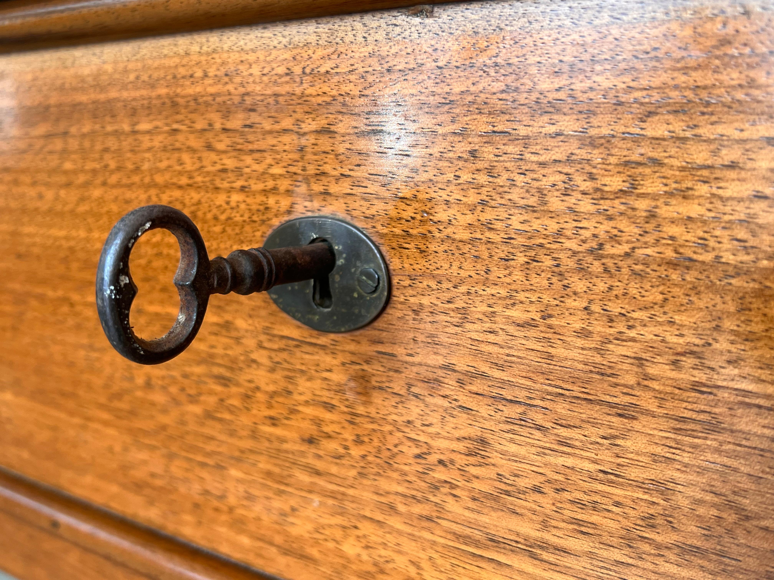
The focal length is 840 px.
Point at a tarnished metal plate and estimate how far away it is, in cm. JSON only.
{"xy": [343, 282], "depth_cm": 17.6}
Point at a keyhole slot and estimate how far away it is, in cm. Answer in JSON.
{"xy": [322, 284], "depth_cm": 17.9}
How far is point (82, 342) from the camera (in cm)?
21.8
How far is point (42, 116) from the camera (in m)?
0.216
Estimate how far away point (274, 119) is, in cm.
17.9
